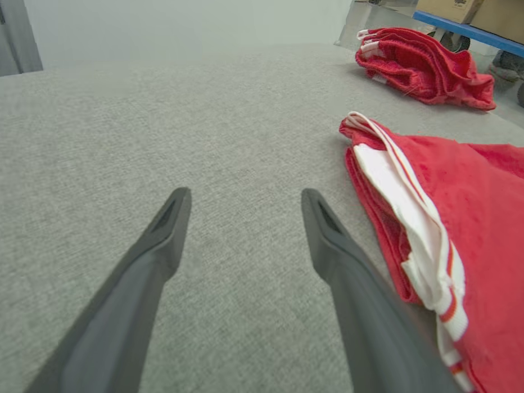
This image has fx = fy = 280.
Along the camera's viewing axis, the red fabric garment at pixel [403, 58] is 32.9 cm out.
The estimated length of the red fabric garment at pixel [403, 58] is 17.0 cm.
